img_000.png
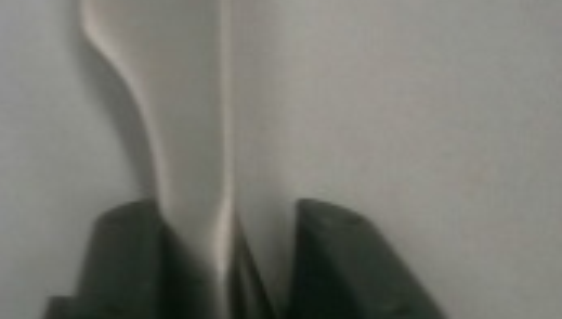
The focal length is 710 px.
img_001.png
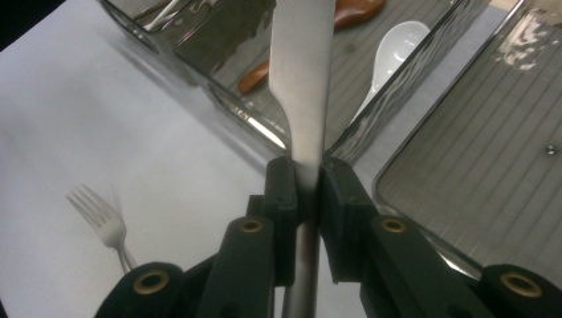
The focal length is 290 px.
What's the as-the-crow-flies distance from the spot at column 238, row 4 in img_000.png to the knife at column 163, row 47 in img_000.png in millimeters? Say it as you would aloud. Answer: Twenty-eight millimetres.
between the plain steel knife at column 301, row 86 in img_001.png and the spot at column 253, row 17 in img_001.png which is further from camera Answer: The spot at column 253, row 17 in img_001.png.
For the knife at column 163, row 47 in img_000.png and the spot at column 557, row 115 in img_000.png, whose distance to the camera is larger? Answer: The spot at column 557, row 115 in img_000.png.
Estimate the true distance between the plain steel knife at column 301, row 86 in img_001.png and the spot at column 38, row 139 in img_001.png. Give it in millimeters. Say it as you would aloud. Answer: Three hundred fifty-seven millimetres.
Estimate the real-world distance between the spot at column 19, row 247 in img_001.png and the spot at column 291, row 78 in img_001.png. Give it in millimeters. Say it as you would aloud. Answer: Three hundred twenty-six millimetres.
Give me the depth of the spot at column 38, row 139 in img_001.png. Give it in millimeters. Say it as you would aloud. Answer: Three hundred twenty millimetres.
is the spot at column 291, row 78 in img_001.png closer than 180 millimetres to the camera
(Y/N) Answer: Y.
